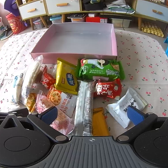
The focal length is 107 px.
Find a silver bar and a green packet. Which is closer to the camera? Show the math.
Silver bar: at (85, 108), depth ≈ 20.1 cm
Green packet: at (101, 70), depth ≈ 24.3 cm
Depths: 20.1 < 24.3
Answer: silver bar
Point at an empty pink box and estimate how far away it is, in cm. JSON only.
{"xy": [114, 42], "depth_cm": 30.7}
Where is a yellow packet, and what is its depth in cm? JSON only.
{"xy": [66, 77], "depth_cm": 24.0}
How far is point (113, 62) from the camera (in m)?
0.27
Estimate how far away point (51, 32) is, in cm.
38.4
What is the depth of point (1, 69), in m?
0.31
